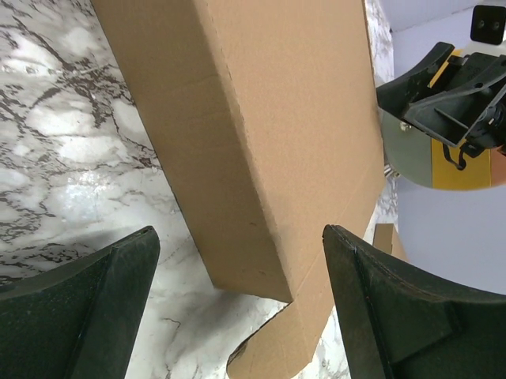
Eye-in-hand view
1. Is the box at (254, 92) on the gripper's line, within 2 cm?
No.
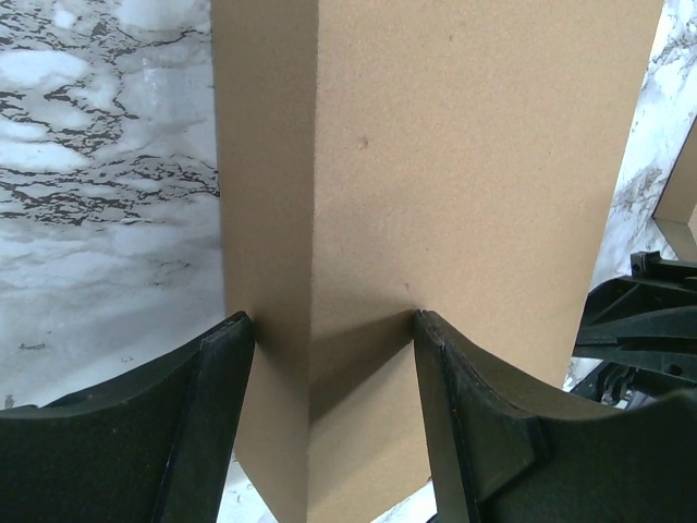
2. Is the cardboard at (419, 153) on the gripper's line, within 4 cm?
No.
